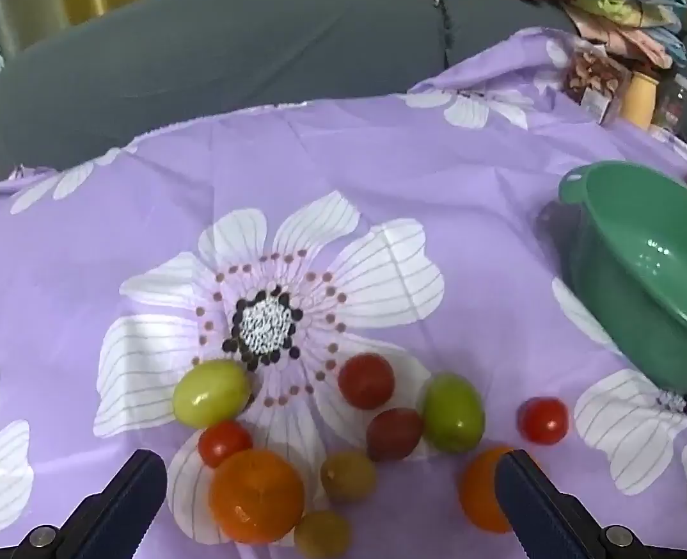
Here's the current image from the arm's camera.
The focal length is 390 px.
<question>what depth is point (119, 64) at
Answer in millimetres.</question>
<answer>453 millimetres.</answer>
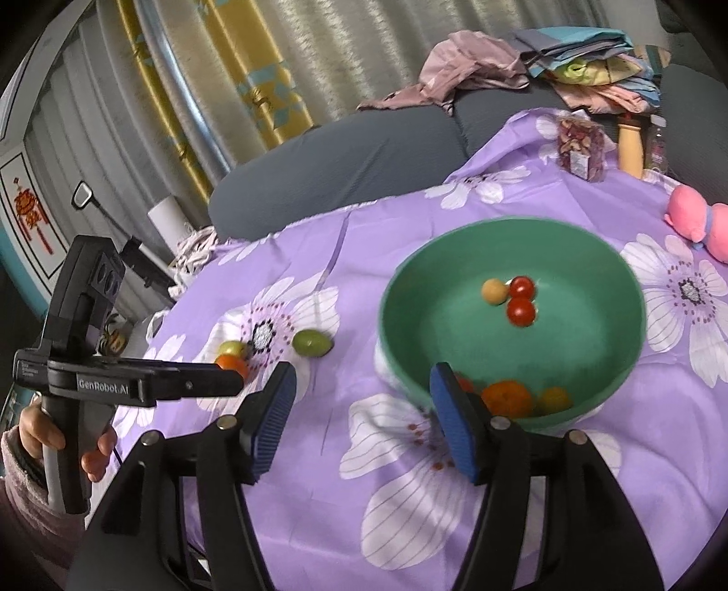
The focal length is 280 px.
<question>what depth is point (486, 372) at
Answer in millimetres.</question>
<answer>217 millimetres.</answer>
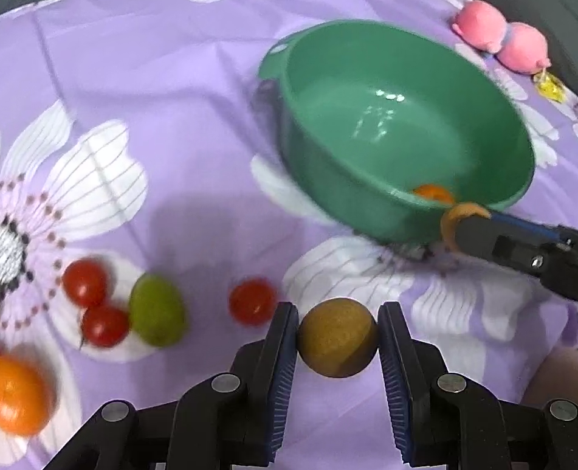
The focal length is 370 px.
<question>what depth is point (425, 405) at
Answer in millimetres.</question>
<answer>71 millimetres.</answer>
